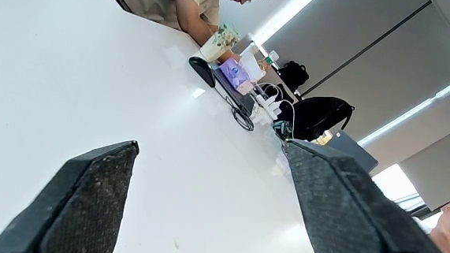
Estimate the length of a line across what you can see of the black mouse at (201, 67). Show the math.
Physical size ~ 10.0 cm
Endpoints: (192, 57), (215, 82)
Apparent size = sqrt((215 - 192)**2 + (82 - 57)**2) = 34 px
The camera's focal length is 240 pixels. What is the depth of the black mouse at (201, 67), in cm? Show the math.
Distance from the camera = focal length * physical size / apparent size = 240 * 10.0 / 34 = 70.6 cm
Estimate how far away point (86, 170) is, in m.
0.066
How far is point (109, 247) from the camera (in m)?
0.078
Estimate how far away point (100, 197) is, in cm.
7.1
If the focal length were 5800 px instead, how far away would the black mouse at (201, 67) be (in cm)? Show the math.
Distance from the camera = focal length * physical size / apparent size = 5800 * 10.0 / 34 = 1705.9 cm
